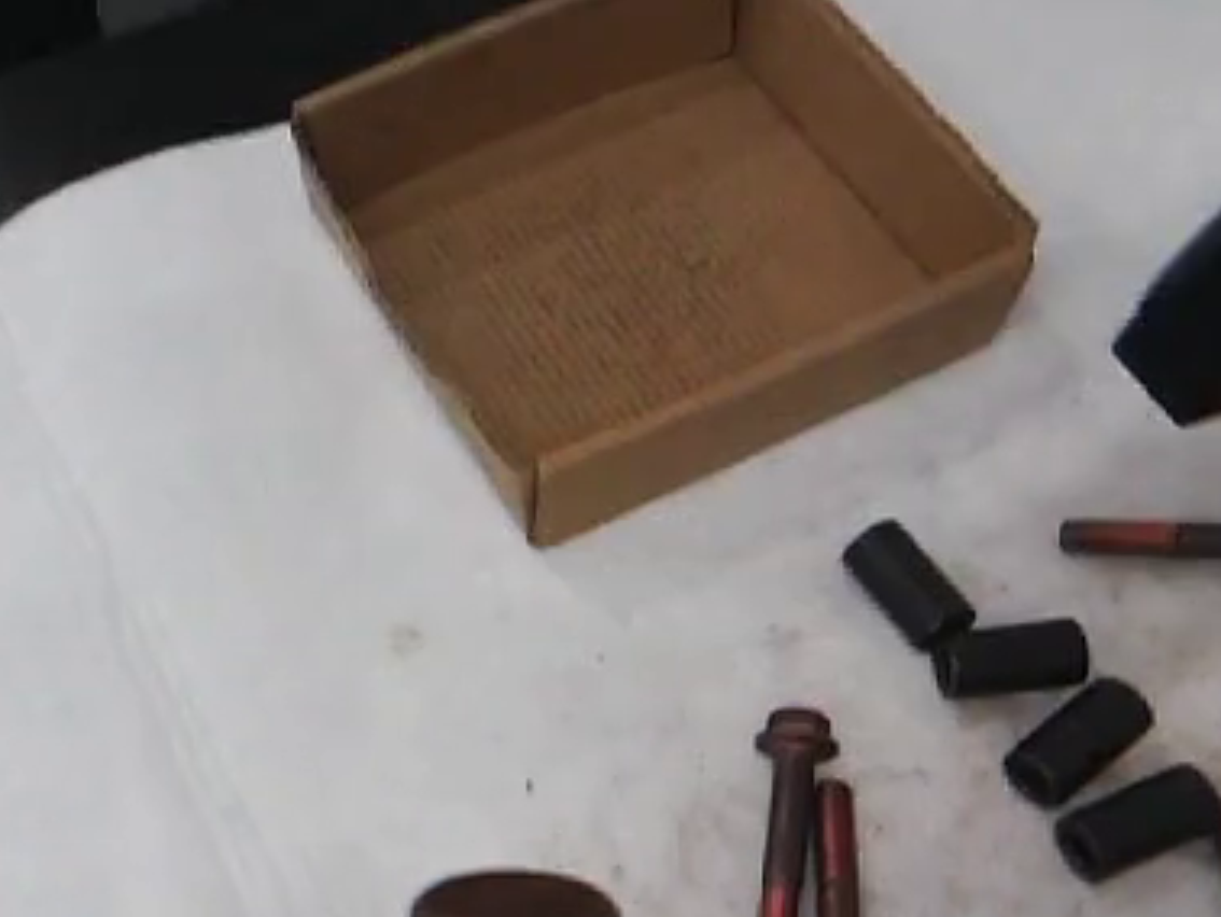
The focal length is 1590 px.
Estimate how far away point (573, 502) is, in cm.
41.7
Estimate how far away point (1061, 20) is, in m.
0.522
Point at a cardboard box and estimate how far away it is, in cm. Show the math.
Location: (657, 221)
Edges: (401, 334), (918, 97)
Size in pixels = √((918 - 401)² + (334 - 97)²) = 569 px
Actual size ≈ 16.0 cm
Depth = focal length × actual size / size in pixels = 1590 × 16.0 / 569 = 44.7 cm
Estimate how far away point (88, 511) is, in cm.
44.6
